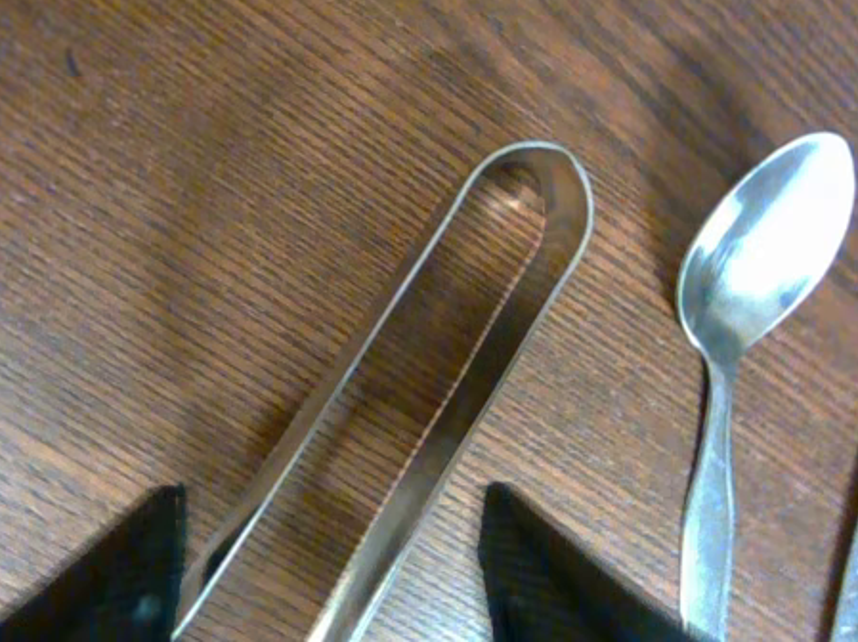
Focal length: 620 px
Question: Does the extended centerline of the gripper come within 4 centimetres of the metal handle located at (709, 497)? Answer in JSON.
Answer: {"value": false}

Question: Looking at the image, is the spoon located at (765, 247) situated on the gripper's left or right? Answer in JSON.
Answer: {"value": "right"}

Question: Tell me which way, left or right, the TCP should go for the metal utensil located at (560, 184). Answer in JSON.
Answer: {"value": "right"}

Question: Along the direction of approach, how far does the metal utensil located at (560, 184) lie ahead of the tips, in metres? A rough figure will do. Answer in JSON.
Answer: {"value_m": 0.04}

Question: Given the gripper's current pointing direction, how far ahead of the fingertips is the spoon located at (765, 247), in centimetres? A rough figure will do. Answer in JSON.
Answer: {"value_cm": 3}

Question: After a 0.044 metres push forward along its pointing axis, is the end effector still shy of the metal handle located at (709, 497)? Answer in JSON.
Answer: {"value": false}

